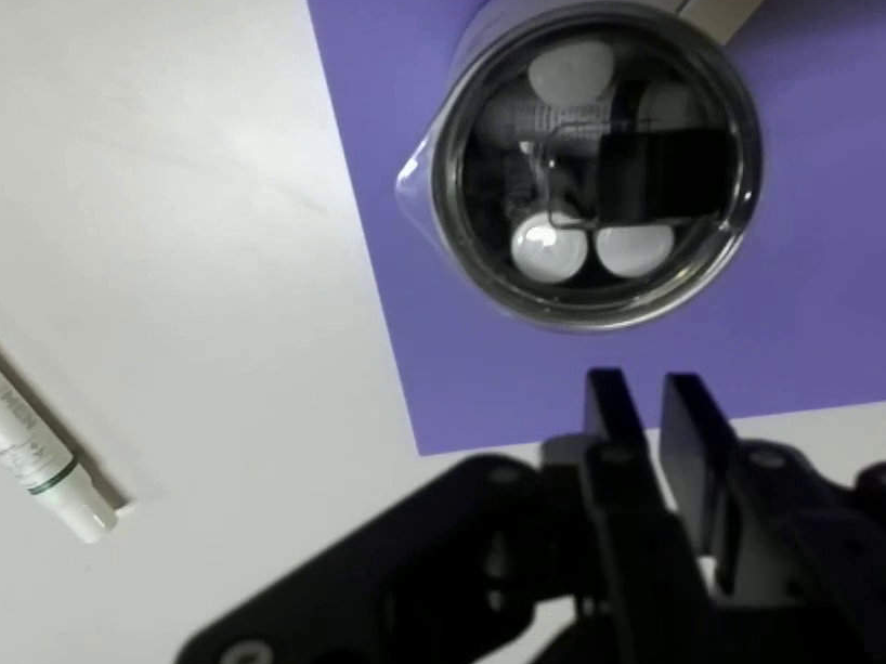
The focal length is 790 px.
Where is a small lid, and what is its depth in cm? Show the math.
Pixel: (74, 500)
Edges: (58, 482), (99, 539)
Size in pixels = sqrt((99 - 58)**2 + (539 - 482)**2) = 70 px
Real size ~ 3.3 cm
Distance from the camera = focal length * real size / size in pixels = 790 * 3.3 / 70 = 37.2 cm
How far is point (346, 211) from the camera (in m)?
0.309
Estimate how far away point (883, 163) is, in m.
0.300
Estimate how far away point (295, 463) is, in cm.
36.9
